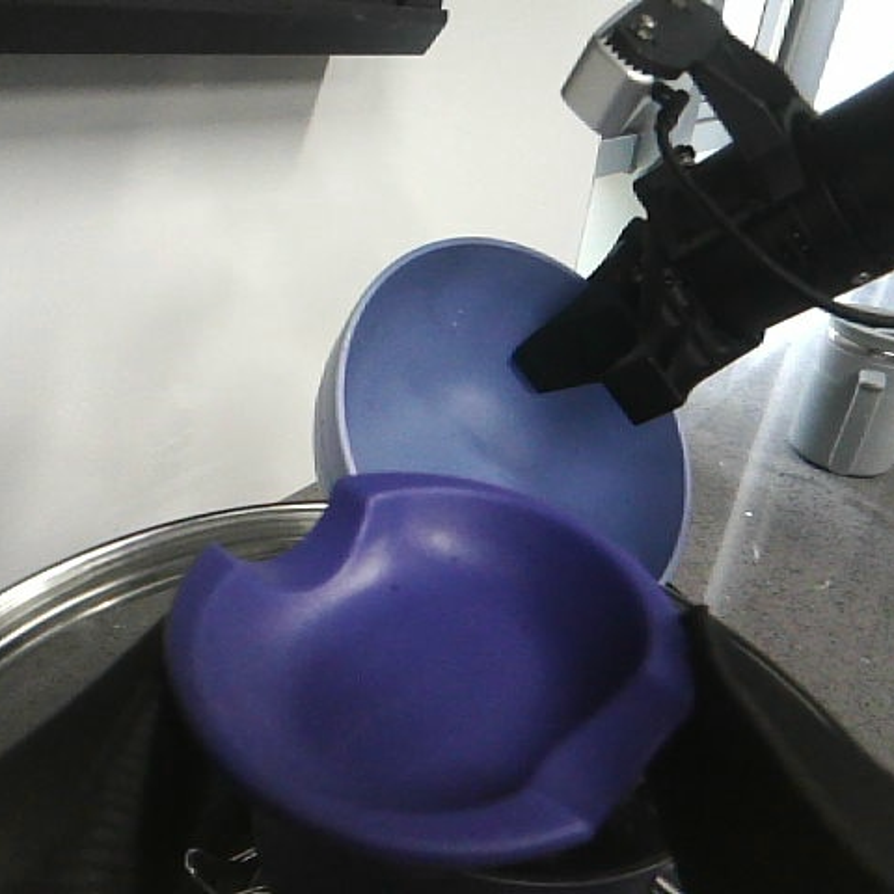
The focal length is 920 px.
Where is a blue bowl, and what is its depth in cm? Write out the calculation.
Position in the image: (447, 680)
Edges: (252, 563), (635, 787)
Size in the image = √((635 - 252)² + (787 - 563)²) = 444 px
True size ≈ 5.1 cm
Distance from the camera = focal length · true size / size in the image = 920 · 5.1 / 444 = 10.6 cm
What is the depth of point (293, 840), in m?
0.086
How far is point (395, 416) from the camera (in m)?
0.355
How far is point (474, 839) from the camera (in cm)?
8.1
